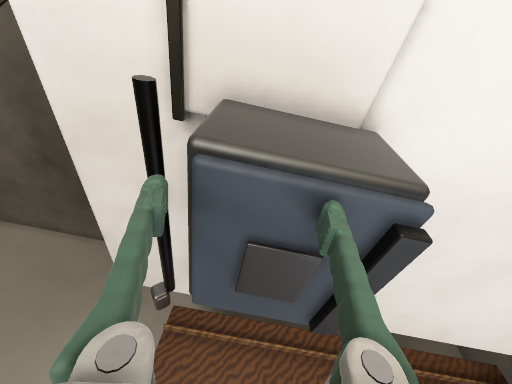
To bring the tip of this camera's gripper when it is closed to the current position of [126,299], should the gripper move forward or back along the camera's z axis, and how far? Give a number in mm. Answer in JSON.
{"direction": "back", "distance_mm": 103}

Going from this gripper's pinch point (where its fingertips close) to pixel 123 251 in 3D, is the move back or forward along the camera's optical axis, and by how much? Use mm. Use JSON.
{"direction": "back", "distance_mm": 84}

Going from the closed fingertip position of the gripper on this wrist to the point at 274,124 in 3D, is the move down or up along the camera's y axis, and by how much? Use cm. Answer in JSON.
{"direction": "up", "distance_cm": 8.4}

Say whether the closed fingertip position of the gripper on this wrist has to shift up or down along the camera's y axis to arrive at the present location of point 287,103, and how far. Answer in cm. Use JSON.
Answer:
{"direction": "up", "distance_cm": 12.2}

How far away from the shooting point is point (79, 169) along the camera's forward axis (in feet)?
1.249

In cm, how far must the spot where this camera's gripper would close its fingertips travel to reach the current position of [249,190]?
1.2

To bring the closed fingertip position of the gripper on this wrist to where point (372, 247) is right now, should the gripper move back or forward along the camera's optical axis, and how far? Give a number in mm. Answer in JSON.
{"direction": "forward", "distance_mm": 30}

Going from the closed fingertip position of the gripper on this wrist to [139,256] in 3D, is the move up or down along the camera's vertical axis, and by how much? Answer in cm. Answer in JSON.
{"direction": "down", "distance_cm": 1.8}

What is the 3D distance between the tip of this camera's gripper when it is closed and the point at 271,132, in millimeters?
81

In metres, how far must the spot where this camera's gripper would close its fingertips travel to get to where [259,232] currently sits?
0.046

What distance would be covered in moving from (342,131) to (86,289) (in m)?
1.898

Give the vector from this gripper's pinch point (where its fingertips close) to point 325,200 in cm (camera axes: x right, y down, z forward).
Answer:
(6.6, -0.4, 0.1)

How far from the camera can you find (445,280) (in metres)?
0.474

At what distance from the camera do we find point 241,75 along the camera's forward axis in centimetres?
25.2

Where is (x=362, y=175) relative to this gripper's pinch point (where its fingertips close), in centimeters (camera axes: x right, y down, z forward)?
(9.9, -2.5, 0.3)

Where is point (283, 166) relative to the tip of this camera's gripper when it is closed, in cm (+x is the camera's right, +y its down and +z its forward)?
(3.1, -3.2, 0.2)

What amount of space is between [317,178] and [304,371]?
3.260 feet

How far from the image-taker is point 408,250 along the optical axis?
18.1cm

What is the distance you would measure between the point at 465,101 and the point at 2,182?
2.341 meters

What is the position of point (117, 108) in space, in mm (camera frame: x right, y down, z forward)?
(-201, -121, 305)
